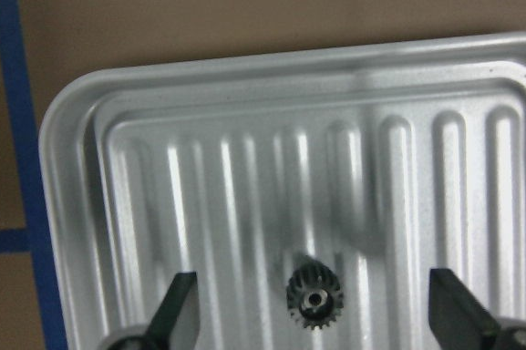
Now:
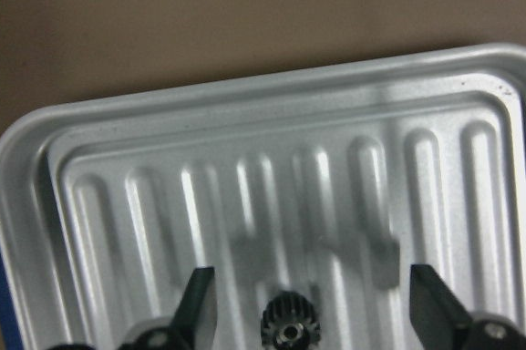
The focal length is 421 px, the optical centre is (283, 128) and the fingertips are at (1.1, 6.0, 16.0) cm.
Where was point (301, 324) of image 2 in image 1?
[326, 292]
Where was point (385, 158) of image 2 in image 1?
[414, 137]
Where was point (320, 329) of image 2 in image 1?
[343, 297]
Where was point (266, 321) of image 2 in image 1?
[293, 287]
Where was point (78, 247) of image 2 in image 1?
[117, 209]
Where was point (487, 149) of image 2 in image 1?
[510, 134]
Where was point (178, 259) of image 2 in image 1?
[211, 224]
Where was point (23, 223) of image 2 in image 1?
[68, 182]
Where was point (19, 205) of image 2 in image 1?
[66, 164]
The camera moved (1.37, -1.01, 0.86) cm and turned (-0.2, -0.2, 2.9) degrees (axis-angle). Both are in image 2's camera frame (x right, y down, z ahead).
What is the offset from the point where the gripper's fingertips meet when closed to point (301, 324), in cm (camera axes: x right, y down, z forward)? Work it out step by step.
In image 1: (326, 292)
Lens distortion: small
With the camera's turn undone = (326, 292) rotated by (0.2, 0.2, -2.9) degrees = (336, 288)
Shift in y = 288 − 324 = -36 px
Pixels from centre = 288 − 128 = 160 px
Depth = (focal length × move down − pixels from centre × move ahead) / shift = (421 × (-1.01) − 160 × 0.86) / (-36) = (-425.21 − 137.6) / (-36) = -562.81 / (-36) = 15.6 cm
Right of the camera = (x − centre x) × depth / focal length = (301 − 283) × 15.6 / 421 = 0.7 cm
Down from the camera = (y − centre y) × depth / focal length = (324 − 128) × 15.6 / 421 = 7.3 cm
From the fingertips = (right, down, depth) − fingertips = (0.7, 7.3, 15.6) − (1.1, 6.0, 16.0) = (-0.4, 1.3, -0.4) cm
Between the fingers? maybe
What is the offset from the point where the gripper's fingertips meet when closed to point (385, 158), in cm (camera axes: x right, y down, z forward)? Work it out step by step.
In image 1: (414, 137)
Lens distortion: small
With the camera's turn undone = (414, 137) rotated by (0.2, 0.2, -2.9) degrees = (416, 129)
Shift in x = 416 − 385 = 31 px
Pixels from centre = 416 − 283 = 133 px
Depth = (focal length × move right − pixels from centre × move ahead) / shift = (421 × 1.37 − 133 × 0.86) / 31 = (576.77 − 114.38) / 31 = 462.39 / 31 = 14.9 cm
Right of the camera = (x − centre x) × depth / focal length = (385 − 283) × 14.9 / 421 = 3.6 cm
Down from the camera = (y − centre y) × depth / focal length = (158 − 128) × 14.9 / 421 = 1.1 cm
From the fingertips = (right, down, depth) − fingertips = (3.6, 1.1, 14.9) − (1.1, 6.0, 16.0) = (2.5, -4.9, -1.1) cm
Between the fingers? no
